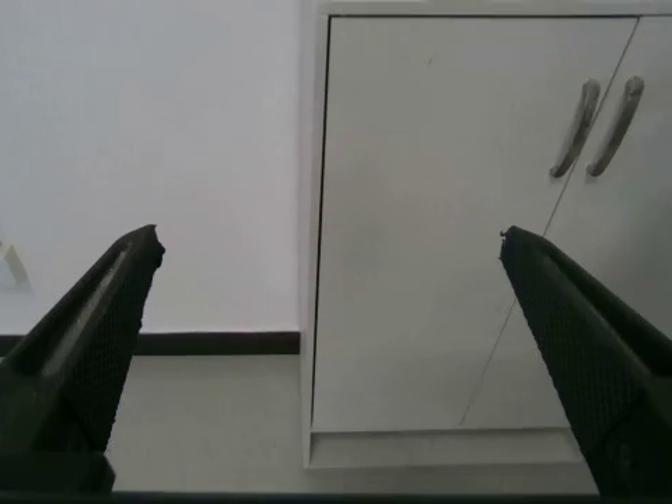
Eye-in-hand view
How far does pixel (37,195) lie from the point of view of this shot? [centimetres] 62.5 centimetres.
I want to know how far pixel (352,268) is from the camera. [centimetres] 45.7 centimetres.
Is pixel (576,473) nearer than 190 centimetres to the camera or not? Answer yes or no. Yes.
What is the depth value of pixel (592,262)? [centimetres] 49.3 centimetres.
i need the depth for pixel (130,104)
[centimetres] 57.1 centimetres.
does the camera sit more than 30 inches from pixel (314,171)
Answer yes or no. No.
